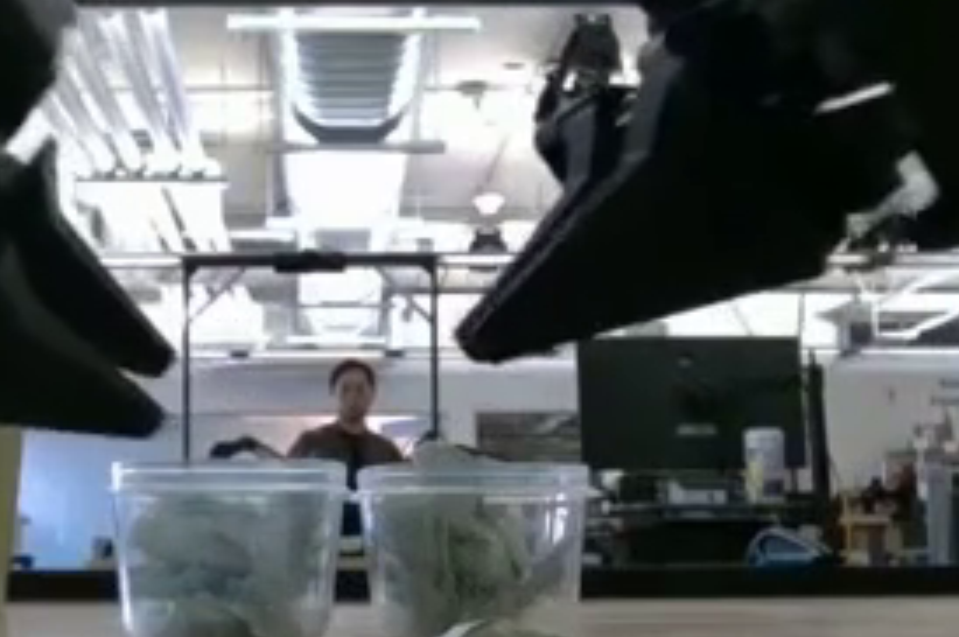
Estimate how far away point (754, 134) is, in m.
0.25
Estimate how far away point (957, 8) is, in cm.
19.9
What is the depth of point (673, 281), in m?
0.27
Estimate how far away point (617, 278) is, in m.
0.27
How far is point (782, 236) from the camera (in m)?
0.26
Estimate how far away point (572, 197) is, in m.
0.30
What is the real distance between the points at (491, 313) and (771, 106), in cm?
7.6
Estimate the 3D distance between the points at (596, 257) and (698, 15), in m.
0.08
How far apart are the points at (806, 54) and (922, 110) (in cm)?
4.6
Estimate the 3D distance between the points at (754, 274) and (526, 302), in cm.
5.2
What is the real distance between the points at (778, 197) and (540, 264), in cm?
5.4
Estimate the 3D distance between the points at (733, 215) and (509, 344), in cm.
6.0
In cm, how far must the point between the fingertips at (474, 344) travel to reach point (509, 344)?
1.3
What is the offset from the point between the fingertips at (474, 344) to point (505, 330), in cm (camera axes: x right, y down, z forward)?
0.6, -0.3, -1.2
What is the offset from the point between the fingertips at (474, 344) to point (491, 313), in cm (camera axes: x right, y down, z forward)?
0.3, -0.7, -1.2
